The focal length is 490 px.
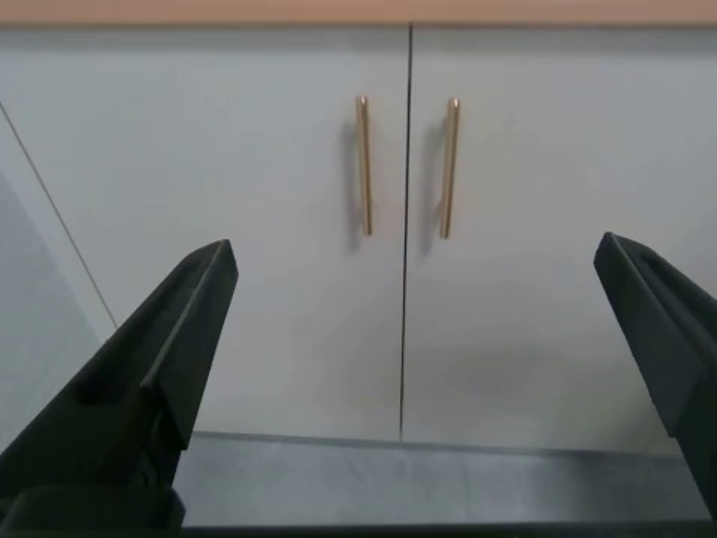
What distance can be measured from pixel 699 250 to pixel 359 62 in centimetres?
42.7

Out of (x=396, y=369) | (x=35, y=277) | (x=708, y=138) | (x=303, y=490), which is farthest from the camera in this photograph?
(x=303, y=490)

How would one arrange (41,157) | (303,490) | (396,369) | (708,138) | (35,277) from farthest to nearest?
(303,490)
(396,369)
(35,277)
(41,157)
(708,138)

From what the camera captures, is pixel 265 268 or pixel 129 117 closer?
pixel 129 117

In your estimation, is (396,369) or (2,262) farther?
(396,369)

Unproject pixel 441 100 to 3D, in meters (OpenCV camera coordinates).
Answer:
(0.075, -0.151, 0.433)

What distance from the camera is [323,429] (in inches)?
31.93

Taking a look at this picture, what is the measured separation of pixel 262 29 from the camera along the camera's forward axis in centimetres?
40.6

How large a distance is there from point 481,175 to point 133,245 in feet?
1.33

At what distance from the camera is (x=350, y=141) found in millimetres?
468

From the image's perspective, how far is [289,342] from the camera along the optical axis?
67.1cm

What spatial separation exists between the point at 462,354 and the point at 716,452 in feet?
1.96

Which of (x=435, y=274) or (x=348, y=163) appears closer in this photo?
(x=348, y=163)

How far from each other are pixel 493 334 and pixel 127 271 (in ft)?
1.54

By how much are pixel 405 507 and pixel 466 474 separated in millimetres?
126

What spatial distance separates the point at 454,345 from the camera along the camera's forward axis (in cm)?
65.2

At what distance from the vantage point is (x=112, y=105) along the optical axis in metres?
0.47

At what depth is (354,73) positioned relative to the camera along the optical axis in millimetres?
425

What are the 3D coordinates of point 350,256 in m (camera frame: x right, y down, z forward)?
(-0.009, -0.014, 0.564)

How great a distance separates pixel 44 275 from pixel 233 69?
1.204 ft

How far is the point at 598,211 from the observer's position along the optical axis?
1.631ft

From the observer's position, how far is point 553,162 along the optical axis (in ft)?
1.52

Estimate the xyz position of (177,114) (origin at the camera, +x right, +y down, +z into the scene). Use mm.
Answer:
(-171, -146, 466)
